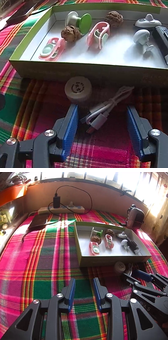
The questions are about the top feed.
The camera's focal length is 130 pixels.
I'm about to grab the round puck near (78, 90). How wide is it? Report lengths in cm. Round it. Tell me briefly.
About 3cm, judging by the image.
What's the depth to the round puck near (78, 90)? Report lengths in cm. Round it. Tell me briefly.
Maybe 12cm.
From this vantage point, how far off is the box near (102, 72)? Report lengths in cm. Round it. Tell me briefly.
Looks like 13cm.
